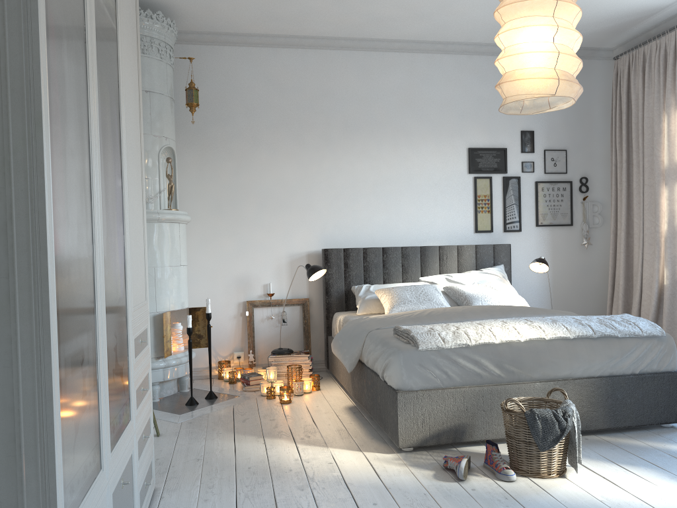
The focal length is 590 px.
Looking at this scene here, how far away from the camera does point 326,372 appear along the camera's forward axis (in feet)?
16.2

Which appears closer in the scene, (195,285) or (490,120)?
(195,285)

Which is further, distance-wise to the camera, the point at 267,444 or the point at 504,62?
the point at 267,444

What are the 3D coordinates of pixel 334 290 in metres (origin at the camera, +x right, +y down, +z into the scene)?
(-0.03, 0.21, 4.89)

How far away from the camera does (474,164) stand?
5266 mm

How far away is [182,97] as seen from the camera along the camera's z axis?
4800 millimetres

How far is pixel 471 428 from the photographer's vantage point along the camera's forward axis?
2967mm

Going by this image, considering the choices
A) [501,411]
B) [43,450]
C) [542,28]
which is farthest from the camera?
[501,411]

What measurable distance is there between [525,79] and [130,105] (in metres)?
1.52

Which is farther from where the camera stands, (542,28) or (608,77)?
(608,77)

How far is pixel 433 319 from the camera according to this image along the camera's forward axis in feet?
12.2

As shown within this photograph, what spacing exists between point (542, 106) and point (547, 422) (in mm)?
1352

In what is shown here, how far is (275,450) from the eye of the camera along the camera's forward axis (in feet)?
9.95

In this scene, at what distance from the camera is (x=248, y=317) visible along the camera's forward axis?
488cm

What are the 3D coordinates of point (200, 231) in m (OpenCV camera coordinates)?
(-1.14, -0.27, 4.84)

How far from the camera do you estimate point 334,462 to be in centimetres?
284

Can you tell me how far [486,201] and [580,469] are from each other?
9.98 ft

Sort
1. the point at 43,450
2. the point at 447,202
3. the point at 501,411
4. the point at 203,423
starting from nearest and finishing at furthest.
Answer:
the point at 43,450 < the point at 501,411 < the point at 203,423 < the point at 447,202

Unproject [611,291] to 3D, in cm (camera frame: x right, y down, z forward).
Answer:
(242, 24, 519)

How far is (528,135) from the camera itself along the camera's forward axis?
536 centimetres

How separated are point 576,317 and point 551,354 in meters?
0.44

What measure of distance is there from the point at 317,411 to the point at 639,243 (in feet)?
10.2

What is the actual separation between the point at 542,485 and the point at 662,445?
0.89 m
